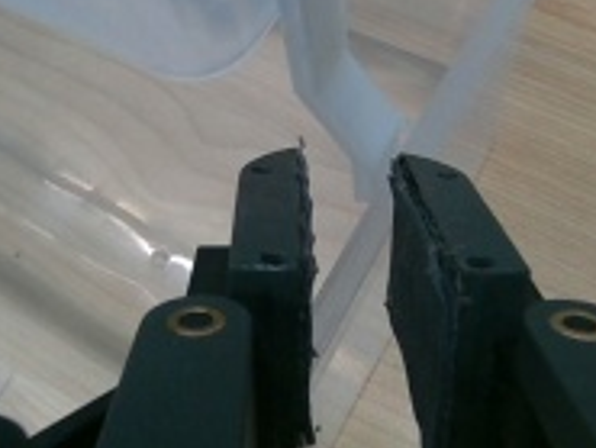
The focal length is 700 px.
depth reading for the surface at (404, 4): 25.7cm
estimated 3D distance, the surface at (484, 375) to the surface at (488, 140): 15.9cm
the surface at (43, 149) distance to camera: 24.9cm
